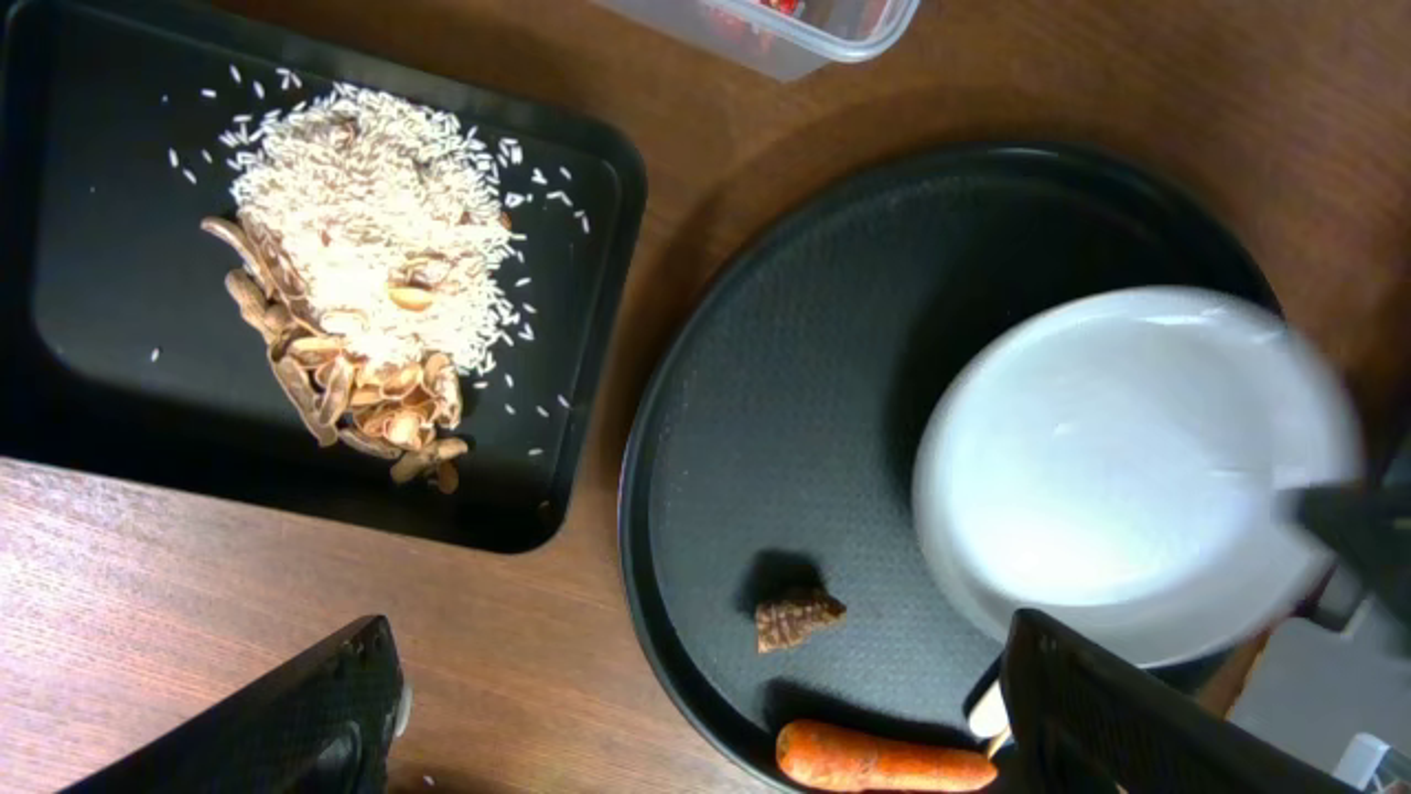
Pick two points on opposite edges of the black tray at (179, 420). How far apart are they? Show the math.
Physical span ~ 19.9 cm
Edges: (250, 500), (339, 46)
Apparent span = sqrt((339 - 250)**2 + (500 - 46)**2) = 463 px
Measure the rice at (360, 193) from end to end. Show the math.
Physical span ~ 11.7 cm
Edges: (313, 103), (445, 352)
Apparent span = sqrt((445 - 313)**2 + (352 - 103)**2) = 282 px
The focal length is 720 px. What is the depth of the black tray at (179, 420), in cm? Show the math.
Depth = focal length * physical span / apparent span = 720 * 19.9 / 463 = 30.9 cm
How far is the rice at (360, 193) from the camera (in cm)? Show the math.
Depth = focal length * physical span / apparent span = 720 * 11.7 / 282 = 29.9 cm
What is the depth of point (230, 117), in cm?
29.7
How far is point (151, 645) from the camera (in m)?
0.342
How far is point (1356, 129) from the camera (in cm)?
36.6
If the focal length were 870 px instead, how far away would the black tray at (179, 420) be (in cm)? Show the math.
Depth = focal length * physical span / apparent span = 870 * 19.9 / 463 = 37.4 cm
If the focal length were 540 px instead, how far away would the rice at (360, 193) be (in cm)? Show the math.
Depth = focal length * physical span / apparent span = 540 * 11.7 / 282 = 22.4 cm
